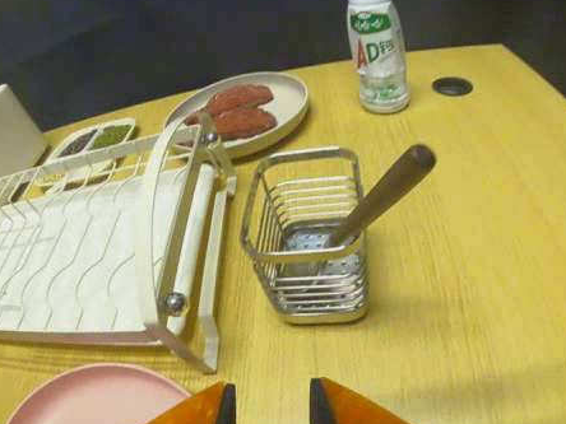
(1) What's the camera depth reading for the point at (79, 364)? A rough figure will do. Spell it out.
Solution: thirty centimetres
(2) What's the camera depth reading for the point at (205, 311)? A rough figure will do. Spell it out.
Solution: thirty centimetres
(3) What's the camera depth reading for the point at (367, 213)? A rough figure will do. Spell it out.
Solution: twenty centimetres
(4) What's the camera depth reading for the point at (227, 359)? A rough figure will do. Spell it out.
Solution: twenty-eight centimetres
